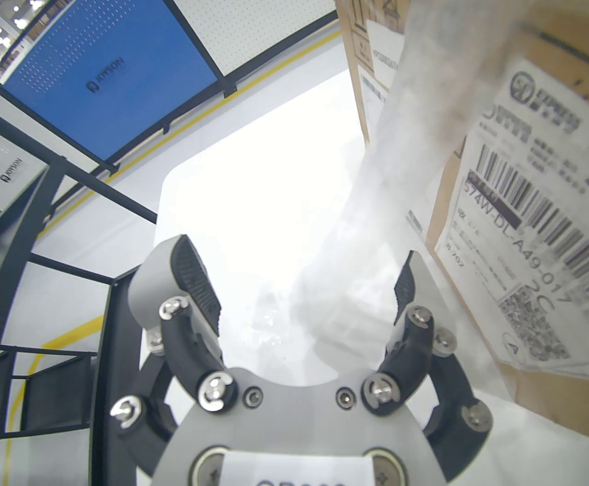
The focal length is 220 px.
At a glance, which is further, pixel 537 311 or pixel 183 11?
pixel 183 11

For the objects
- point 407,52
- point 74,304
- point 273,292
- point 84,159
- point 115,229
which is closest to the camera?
point 407,52

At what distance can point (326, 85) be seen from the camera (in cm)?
31.7

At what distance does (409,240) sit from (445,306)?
0.10 m

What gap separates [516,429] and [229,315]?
230 mm

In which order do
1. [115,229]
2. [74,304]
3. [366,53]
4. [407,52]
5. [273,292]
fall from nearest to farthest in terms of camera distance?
[407,52]
[366,53]
[273,292]
[74,304]
[115,229]

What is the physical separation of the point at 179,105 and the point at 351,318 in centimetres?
251.9

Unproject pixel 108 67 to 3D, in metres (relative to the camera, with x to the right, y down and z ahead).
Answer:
(-1.492, -1.367, 1.557)

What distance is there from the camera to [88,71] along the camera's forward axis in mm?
1526

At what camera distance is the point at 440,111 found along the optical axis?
0.291 ft

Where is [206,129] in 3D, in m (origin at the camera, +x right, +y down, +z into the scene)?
(-0.802, -0.977, 1.843)

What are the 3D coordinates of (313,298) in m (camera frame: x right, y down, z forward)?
(0.012, 0.049, 0.194)

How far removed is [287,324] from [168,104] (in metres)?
2.50

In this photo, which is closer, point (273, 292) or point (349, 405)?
point (349, 405)

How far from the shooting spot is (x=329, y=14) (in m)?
1.70

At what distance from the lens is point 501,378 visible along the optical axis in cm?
12.6

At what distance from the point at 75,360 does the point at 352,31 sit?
1.82 metres

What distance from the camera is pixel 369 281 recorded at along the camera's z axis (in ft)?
0.60

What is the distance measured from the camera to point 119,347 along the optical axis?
0.60 metres

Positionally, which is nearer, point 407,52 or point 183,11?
point 407,52

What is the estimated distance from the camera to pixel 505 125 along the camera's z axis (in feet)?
0.20

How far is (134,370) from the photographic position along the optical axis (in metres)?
0.54

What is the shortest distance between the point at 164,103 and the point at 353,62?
2.44m
